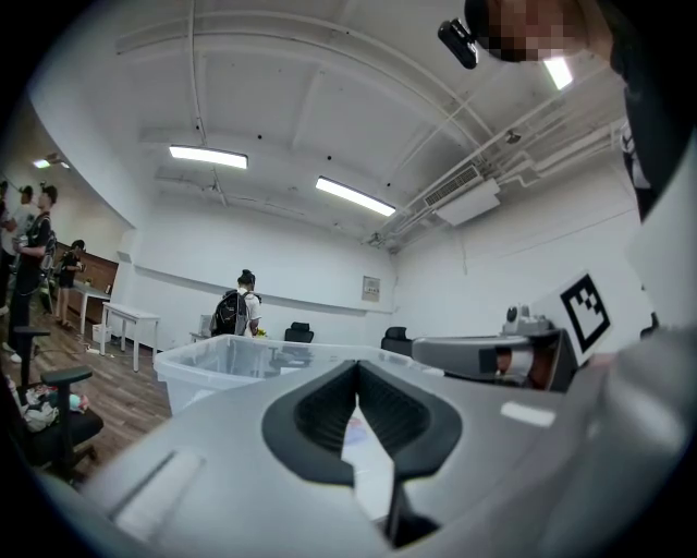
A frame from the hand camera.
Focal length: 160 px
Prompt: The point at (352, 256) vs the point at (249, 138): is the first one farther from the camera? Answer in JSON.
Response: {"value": true}

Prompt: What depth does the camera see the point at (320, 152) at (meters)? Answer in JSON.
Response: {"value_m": 2.01}

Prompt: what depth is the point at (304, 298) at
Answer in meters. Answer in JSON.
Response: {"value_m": 3.01}

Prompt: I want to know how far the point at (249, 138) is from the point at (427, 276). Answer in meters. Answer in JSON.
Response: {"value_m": 3.79}

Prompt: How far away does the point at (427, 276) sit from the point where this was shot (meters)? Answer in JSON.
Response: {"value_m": 3.07}

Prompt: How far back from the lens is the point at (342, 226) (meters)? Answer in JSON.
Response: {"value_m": 3.14}

